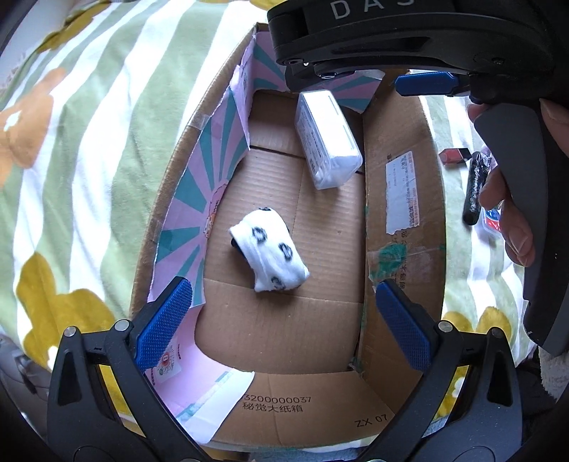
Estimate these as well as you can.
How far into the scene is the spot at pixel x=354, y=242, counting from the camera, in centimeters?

About 22 cm.

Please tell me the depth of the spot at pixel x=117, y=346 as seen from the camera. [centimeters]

About 5 cm.

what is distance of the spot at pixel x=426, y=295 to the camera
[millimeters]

About 123 mm.

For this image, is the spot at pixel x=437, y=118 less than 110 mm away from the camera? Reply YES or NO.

NO.

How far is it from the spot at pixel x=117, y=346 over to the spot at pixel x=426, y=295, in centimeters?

About 18 cm.

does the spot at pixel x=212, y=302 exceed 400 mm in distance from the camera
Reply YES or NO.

NO.

